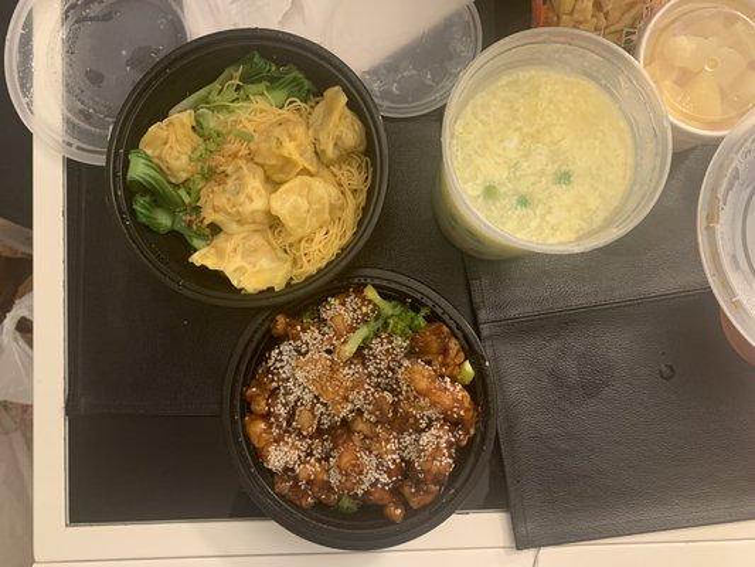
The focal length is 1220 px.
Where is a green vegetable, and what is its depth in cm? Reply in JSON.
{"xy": [251, 85], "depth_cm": 78.3}
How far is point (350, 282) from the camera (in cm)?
76.6
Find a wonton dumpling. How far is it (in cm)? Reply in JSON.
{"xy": [247, 260], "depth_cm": 75.8}
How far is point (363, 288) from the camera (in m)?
0.771
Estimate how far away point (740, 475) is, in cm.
79.9
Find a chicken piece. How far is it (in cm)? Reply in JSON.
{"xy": [441, 394], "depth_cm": 74.9}
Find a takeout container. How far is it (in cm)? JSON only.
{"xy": [196, 77], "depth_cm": 77.3}
